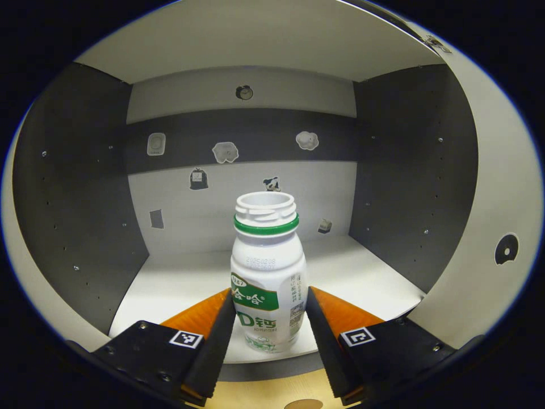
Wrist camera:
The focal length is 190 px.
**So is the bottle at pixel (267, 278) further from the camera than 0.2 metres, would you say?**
no

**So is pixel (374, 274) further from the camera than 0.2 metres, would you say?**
yes

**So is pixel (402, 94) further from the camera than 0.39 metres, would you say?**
no

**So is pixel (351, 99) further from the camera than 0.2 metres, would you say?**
yes

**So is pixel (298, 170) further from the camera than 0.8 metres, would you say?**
no

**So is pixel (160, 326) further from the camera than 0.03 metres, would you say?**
yes

